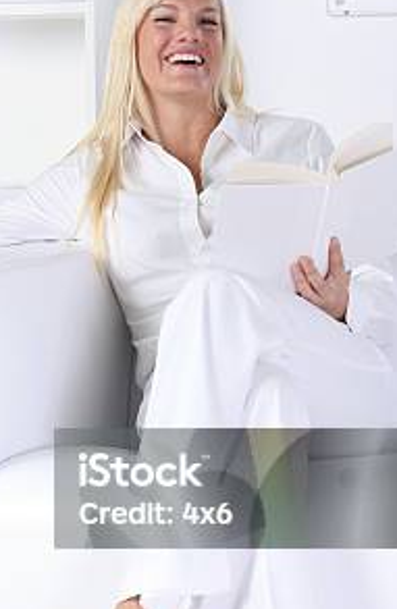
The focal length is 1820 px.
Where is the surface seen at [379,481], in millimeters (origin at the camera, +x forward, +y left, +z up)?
(2443, -242, -236)

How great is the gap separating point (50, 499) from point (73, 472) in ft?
0.20

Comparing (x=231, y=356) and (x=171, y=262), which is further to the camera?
(x=171, y=262)

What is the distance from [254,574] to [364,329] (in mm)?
513

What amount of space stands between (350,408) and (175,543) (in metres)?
0.39

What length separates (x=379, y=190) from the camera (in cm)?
262

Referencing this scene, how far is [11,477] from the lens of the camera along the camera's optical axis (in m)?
2.53

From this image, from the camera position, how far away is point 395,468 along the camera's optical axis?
8.26 feet

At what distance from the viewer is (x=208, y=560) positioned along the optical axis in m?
2.26

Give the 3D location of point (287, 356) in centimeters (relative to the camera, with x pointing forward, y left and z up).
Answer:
(240, -12, -7)

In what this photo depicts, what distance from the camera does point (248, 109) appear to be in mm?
2982

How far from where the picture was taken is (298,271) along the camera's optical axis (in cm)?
252

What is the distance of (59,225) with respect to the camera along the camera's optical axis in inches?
117

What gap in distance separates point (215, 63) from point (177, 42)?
0.08 metres

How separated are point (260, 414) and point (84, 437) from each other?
1.59 feet

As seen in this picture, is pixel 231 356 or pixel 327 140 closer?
pixel 231 356

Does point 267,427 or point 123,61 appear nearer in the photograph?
point 267,427

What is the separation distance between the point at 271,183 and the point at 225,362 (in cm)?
25

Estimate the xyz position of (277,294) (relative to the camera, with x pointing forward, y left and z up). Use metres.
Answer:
(2.39, -0.10, 0.01)

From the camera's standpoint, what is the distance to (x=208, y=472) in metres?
2.33

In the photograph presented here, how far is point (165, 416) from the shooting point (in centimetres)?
234
